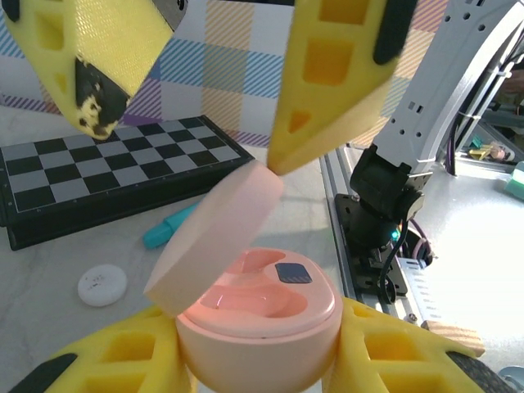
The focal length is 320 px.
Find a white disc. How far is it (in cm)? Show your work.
Position in the image: (102, 284)
Edges: (78, 285), (126, 285)
Apparent span = 126 - 78 = 48 px
Real span: about 4.9 cm
Distance from the camera = focal length * real span / apparent span = 320 * 4.9 / 48 = 32.7 cm
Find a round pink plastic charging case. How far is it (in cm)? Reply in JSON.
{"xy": [257, 311], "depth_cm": 6.7}
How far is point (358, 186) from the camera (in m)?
0.418
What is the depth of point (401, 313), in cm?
39.6
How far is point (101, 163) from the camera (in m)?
0.473
